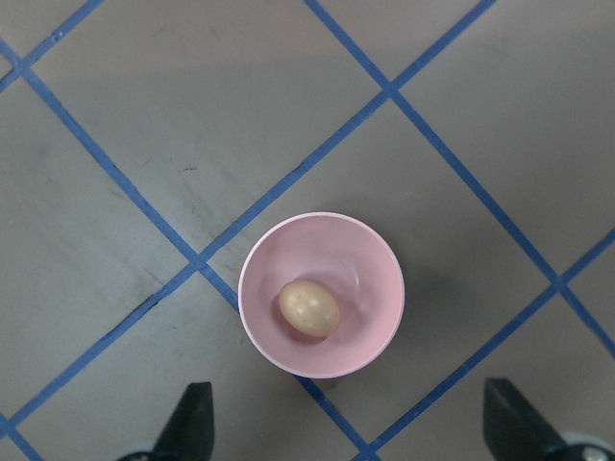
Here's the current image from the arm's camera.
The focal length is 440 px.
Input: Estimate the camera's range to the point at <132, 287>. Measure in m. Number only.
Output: 0.394
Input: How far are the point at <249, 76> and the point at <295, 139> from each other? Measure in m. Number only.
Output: 0.068
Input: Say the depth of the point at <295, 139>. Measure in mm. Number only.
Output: 389
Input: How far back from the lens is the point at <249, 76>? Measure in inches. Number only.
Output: 15.2
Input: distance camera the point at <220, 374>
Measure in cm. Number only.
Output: 39.9
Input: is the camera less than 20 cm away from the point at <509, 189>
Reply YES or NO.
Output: NO
